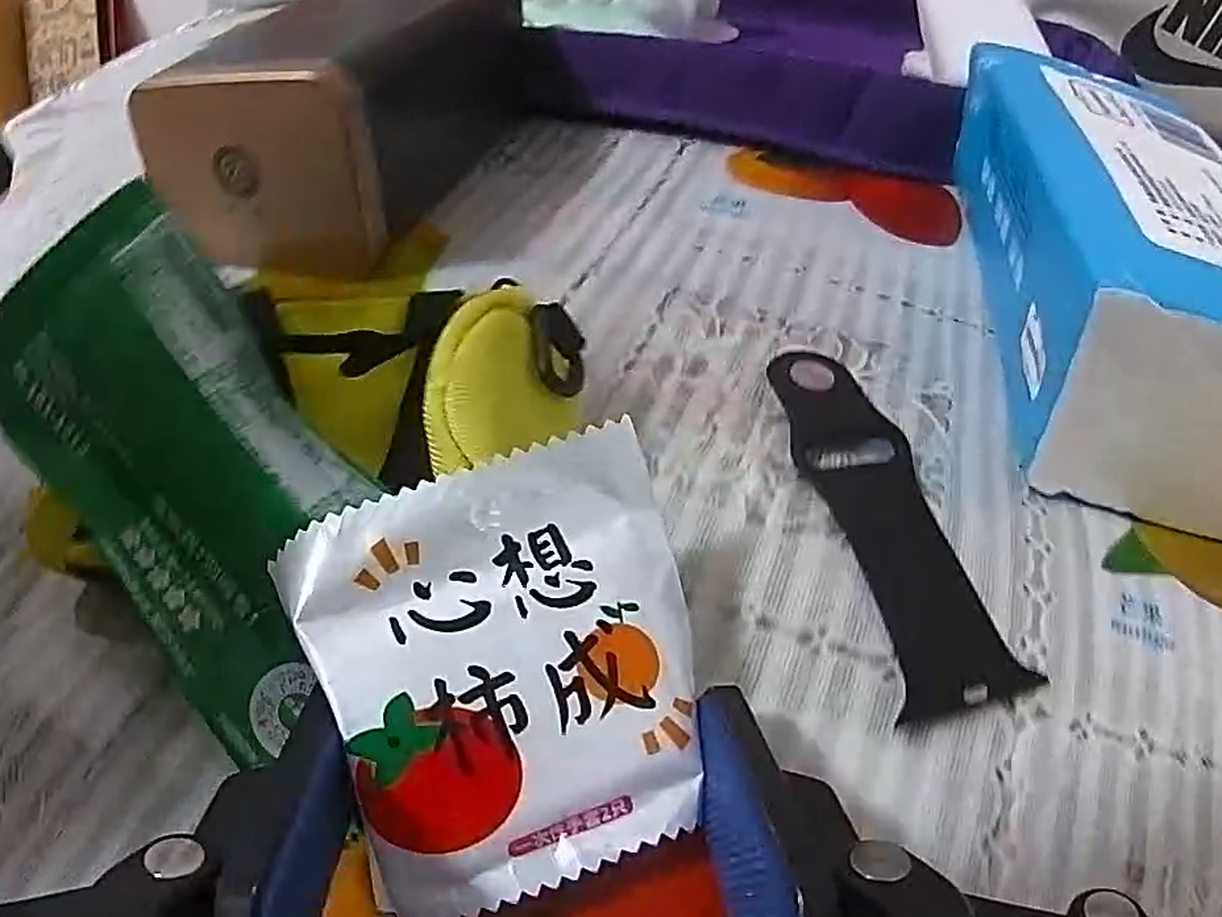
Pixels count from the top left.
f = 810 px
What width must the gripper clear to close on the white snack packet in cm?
Around 5.1 centimetres.
